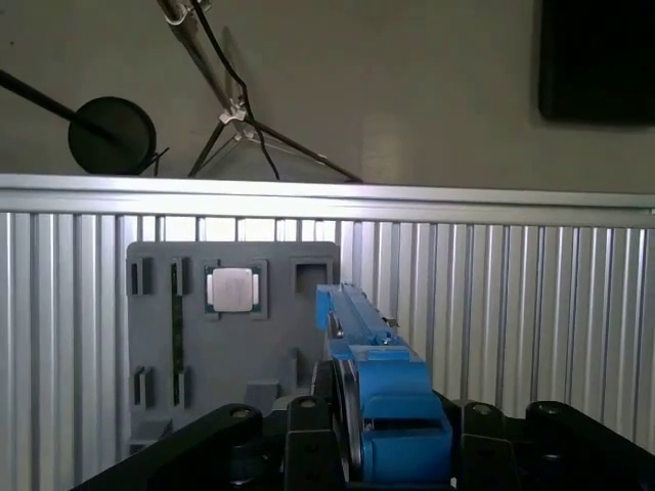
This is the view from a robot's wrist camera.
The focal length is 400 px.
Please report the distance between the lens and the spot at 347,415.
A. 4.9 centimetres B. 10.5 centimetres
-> B
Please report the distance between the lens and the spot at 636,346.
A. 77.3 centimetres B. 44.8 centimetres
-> B
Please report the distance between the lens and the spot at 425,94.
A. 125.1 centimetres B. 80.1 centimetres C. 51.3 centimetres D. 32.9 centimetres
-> A
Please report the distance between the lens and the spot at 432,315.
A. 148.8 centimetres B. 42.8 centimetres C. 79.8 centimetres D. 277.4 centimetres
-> B
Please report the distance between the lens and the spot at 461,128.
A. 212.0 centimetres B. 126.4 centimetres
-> B
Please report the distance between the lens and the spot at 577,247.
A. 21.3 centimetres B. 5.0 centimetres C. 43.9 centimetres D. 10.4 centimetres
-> C
